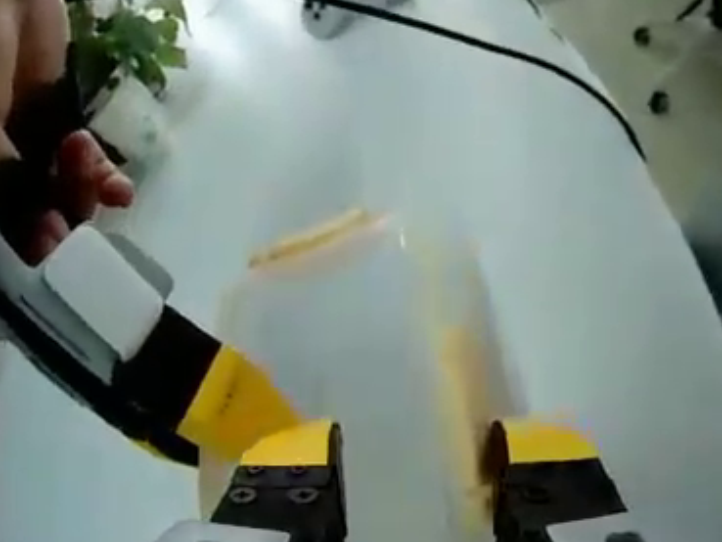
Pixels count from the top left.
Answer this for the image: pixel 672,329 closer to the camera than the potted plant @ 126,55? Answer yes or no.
yes

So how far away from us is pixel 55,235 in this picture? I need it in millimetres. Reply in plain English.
The depth of pixel 55,235 is 87 millimetres.

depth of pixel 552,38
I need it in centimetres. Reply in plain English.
The distance between the lens and pixel 552,38 is 25.0 centimetres.

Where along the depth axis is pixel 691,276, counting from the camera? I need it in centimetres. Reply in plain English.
Looking through the camera, pixel 691,276 is about 14.7 centimetres away.

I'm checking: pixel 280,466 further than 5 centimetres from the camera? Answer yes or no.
yes

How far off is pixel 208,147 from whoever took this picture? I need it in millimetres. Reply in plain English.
The camera is separated from pixel 208,147 by 445 millimetres.

